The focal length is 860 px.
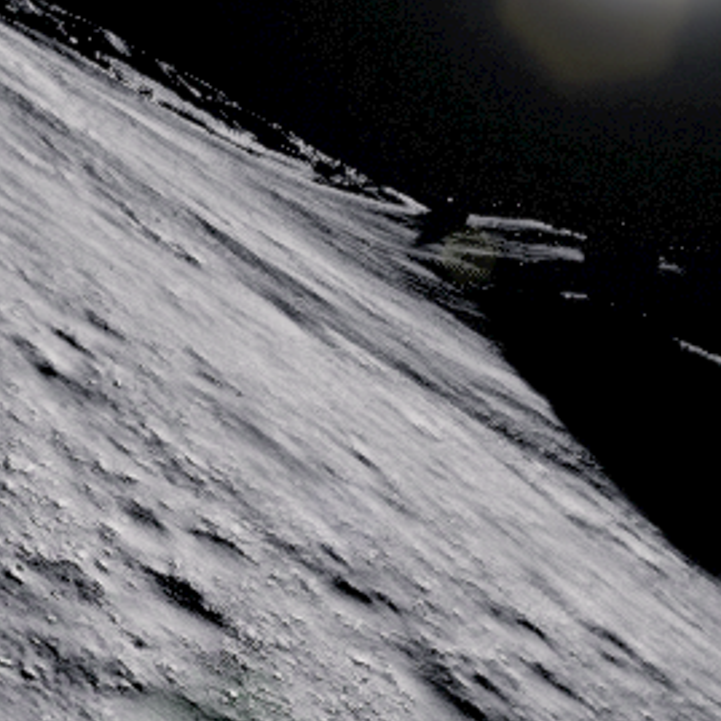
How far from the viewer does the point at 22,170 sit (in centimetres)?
1563

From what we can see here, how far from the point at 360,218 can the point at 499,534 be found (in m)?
44.2

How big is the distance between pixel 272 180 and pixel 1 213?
42.8 m

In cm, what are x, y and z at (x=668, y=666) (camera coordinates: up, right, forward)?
(-401, 406, 1097)

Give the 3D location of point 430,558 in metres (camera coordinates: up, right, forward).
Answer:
(-2.20, 0.79, 9.43)

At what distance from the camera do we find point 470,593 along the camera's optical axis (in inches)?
361

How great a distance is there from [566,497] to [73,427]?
42.6ft

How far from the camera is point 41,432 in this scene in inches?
269

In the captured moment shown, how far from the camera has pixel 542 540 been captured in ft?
43.3

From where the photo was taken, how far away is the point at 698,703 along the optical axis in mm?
10241

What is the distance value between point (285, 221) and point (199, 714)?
113ft

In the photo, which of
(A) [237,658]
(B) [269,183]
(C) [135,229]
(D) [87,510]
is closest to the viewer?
(A) [237,658]

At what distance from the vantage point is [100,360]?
29.8 ft

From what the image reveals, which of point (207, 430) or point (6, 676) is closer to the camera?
point (6, 676)

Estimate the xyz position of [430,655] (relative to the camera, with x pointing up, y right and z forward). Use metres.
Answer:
(-2.50, 0.61, 7.21)

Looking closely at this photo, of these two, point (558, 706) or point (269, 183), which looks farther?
point (269, 183)

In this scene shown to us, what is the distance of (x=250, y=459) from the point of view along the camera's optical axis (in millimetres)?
8992

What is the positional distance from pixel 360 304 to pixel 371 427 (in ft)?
49.3

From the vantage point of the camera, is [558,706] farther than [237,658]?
Yes

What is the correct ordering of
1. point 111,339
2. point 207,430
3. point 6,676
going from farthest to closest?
point 111,339 > point 207,430 > point 6,676

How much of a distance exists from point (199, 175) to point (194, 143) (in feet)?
64.1

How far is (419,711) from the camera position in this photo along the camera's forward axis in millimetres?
6240

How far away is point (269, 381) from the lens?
12289 millimetres
